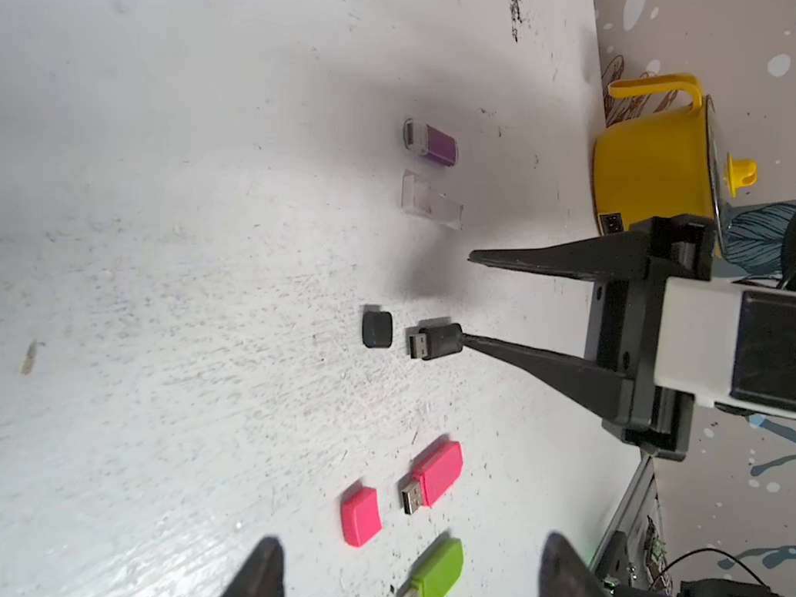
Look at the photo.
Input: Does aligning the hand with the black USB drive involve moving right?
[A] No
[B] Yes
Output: B
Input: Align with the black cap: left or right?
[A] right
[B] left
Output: B
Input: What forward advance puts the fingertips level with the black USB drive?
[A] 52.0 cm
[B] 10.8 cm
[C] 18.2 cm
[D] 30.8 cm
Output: C
